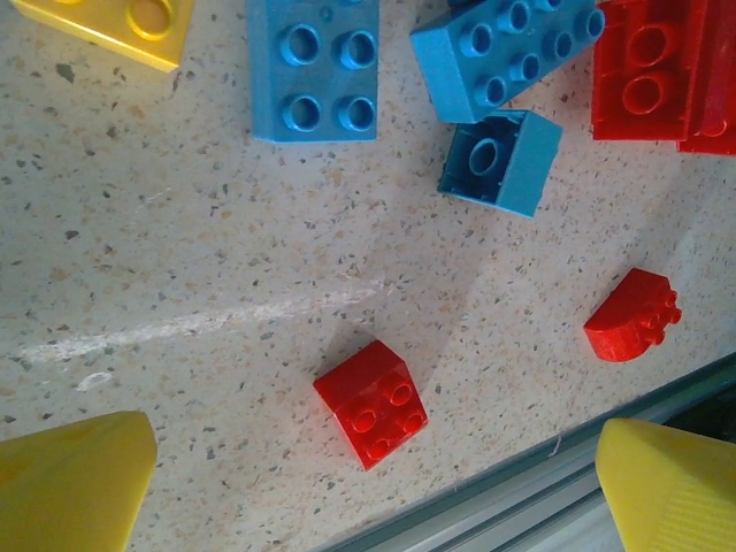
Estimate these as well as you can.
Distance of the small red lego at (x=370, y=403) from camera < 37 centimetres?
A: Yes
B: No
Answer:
A
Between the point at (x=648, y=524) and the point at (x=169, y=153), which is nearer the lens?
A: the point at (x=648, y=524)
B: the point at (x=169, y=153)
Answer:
A
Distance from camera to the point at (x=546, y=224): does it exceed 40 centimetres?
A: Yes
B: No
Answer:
B
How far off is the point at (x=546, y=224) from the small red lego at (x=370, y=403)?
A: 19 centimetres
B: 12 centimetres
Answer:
B
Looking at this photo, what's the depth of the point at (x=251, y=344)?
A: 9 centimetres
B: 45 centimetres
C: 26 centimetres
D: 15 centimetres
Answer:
D
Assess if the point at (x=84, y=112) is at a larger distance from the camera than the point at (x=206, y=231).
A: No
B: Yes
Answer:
A
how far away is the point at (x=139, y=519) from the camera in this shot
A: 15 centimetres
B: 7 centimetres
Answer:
A
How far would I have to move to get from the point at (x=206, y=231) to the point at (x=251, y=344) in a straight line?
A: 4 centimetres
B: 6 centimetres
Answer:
A
